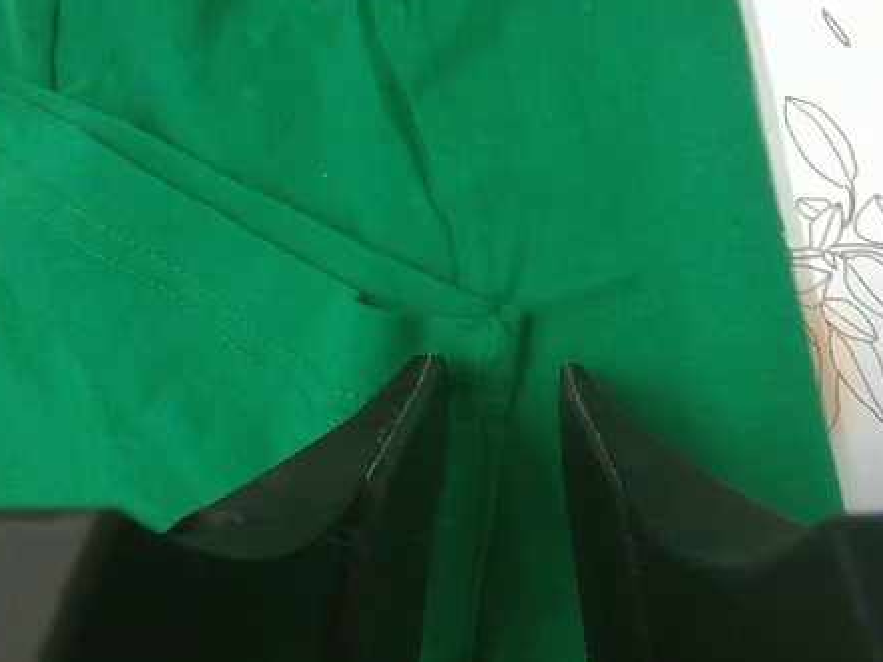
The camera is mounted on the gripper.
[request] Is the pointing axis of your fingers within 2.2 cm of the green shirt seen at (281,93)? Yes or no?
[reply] No.
